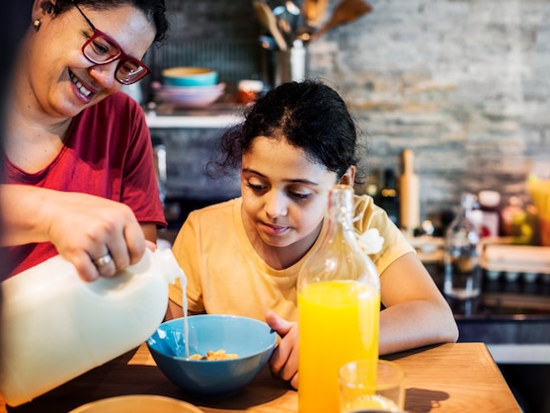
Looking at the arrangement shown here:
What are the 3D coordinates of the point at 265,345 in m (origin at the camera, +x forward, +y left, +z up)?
(1.18, 0.02, -0.24)

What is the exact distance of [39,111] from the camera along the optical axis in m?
1.53

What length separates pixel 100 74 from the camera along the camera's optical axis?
4.61 ft

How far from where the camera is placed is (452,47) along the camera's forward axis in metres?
2.96

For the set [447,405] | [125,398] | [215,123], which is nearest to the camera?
[125,398]

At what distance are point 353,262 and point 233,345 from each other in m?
0.34

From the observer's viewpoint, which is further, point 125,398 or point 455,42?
point 455,42

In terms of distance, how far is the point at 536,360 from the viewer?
2476mm

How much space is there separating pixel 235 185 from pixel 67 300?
7.14 feet

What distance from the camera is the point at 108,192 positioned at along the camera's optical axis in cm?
164

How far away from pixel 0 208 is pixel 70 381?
874mm

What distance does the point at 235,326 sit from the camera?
1.23 m

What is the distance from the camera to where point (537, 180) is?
119 inches

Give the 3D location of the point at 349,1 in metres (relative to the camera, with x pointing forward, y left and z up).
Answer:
(2.82, -0.30, 0.83)

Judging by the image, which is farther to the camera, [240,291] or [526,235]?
[526,235]

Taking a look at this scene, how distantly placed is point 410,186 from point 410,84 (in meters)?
0.44

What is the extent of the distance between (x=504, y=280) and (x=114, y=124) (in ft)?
5.92

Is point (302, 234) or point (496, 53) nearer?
point (302, 234)

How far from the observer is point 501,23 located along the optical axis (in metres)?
2.93

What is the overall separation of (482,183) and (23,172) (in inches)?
84.9

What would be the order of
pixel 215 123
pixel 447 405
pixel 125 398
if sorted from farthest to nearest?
pixel 215 123
pixel 447 405
pixel 125 398

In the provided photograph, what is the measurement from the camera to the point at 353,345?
964mm

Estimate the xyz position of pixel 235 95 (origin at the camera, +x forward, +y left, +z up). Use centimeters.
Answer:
(300, 17, 48)
